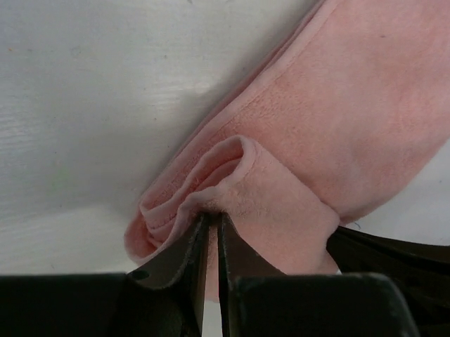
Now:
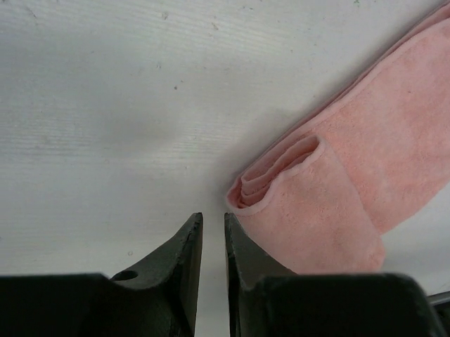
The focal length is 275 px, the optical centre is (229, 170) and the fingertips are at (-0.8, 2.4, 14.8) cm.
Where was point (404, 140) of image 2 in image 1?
[379, 107]
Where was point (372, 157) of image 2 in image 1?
[333, 141]
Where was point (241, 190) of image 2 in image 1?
[145, 222]
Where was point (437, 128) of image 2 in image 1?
[424, 83]
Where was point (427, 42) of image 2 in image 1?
out of view
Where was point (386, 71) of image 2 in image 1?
[344, 8]
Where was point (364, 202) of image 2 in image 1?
[327, 201]
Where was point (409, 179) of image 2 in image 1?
[387, 158]
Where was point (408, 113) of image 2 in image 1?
[383, 68]
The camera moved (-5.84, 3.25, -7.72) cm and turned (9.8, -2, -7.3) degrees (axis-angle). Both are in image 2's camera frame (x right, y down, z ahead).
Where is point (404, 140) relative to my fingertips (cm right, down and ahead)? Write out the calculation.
Match in image 1: (379, 107)
Lens distortion: small
With the camera's turn undone = (379, 107) rotated by (-9.8, 2, 7.3) degrees = (393, 174)
Disparity in y = 174 - 140 = 34 px
Pixels from centre = 174 - 170 = 4 px
Depth = (focal length * move down - pixels from centre * move ahead) / disparity = (275 * 3.25 - 4 * (-7.72)) / 34 = (893.75 - (-30.88)) / 34 = 924.63 / 34 = 27.2 cm
Right of the camera ≈ 17.5 cm
Down from the camera ≈ -3.1 cm
From the fingertips = (right, down, depth) - fingertips = (17.5, -3.1, 27.2) - (-0.8, 2.4, 14.8) = (18.3, -5.5, 12.4) cm
Between the fingers? no
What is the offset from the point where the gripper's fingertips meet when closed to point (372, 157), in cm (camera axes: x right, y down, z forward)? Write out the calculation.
Match in image 1: (333, 141)
Lens distortion: small
With the camera's turn undone = (333, 141) rotated by (-9.8, 2, 7.3) degrees = (344, 202)
Disparity in y = 202 - 157 = 45 px
Pixels from centre = 202 - 170 = 32 px
Depth = (focal length * move down - pixels from centre * move ahead) / disparity = (275 * 3.25 - 32 * (-7.72)) / 45 = (893.75 - (-247.04)) / 45 = 1140.79 / 45 = 25.4 cm
Right of the camera = (x - centre x) * depth / focal length = (372 - 229) * 25.4 / 275 = 13.2 cm
Down from the camera = (y - centre y) * depth / focal length = (157 - 170) * 25.4 / 275 = -1.2 cm
From the fingertips = (right, down, depth) - fingertips = (13.2, -1.2, 25.4) - (-0.8, 2.4, 14.8) = (14.0, -3.6, 10.6) cm
Between the fingers? no
